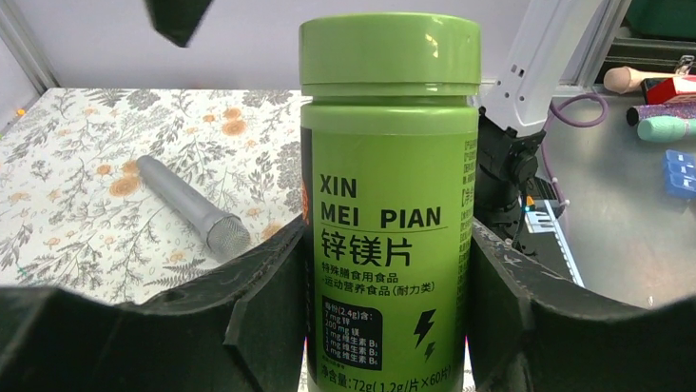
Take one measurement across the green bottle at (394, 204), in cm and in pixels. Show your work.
Actual size ≈ 4.4 cm
Opposite edges: (304, 204), (472, 204)
Apparent size = 472 - 304 = 168 px
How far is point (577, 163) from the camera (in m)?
0.655
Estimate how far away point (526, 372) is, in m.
0.070
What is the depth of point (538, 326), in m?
0.064
